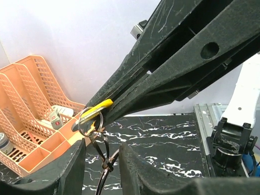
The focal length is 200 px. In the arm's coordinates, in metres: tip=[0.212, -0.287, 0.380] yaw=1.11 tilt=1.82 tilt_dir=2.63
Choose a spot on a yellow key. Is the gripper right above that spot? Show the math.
Yellow key: at (98, 106)
Going straight down, the gripper lands at: (100, 146)
Gap right in the picture ≈ 0.004 m
Gap up in the picture ≈ 0.002 m
Picture right, in the arm's axes = (cos(yaw), sin(yaw)) = (cos(1.11), sin(1.11)) = (0.445, 0.896)
Picture up, in the arm's axes = (-sin(yaw), cos(yaw)) = (-0.896, 0.445)
Move = gap right × picture right + gap up × picture up = 0.004 × (0.445, 0.896) + 0.002 × (-0.896, 0.445) = (0.000, 0.004) m
Goal = tip + move = (0.212, -0.287) + (0.000, 0.004) = (0.212, -0.283) m
Distance to move = √(0.000² + 0.004²) = 0.004 m
Lined up (within 0.02 m)? 0.004 < 0.02, so yes
